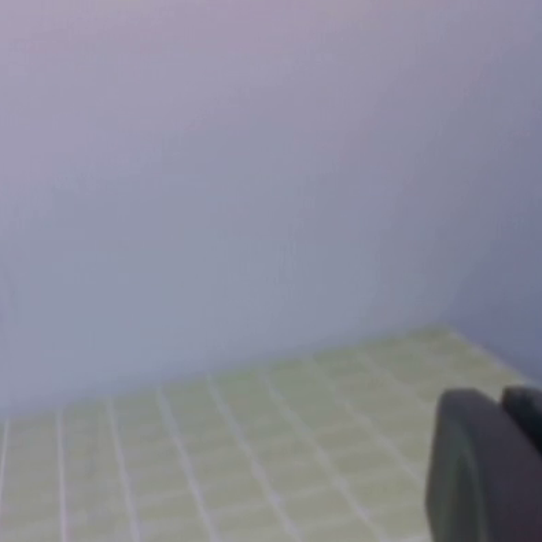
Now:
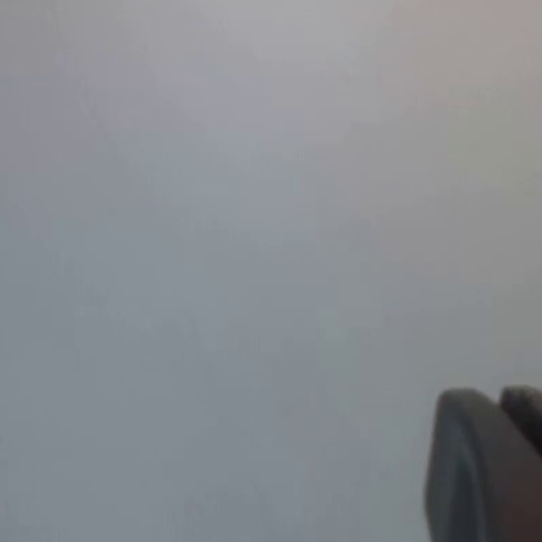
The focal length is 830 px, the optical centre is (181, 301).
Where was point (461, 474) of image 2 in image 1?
on the gripper
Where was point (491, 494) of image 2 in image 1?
on the gripper
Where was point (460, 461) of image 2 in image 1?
on the gripper
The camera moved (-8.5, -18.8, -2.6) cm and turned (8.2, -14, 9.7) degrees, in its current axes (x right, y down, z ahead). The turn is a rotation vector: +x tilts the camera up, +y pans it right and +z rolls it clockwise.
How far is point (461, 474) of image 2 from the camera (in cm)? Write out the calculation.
In image 1: it moves with the camera, so can't triangulate
Depth ≈ 10.4 cm
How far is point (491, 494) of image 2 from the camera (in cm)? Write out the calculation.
In image 1: it moves with the camera, so can't triangulate
Depth ≈ 8.7 cm
